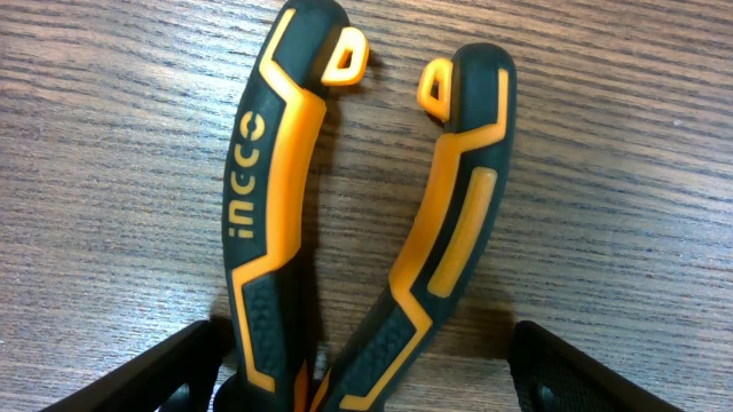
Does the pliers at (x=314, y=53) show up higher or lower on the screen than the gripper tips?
higher
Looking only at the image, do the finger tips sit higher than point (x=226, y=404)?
yes
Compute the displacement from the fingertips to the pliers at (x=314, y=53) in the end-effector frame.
0.9 centimetres to the left, 6.8 centimetres up, 0.4 centimetres forward
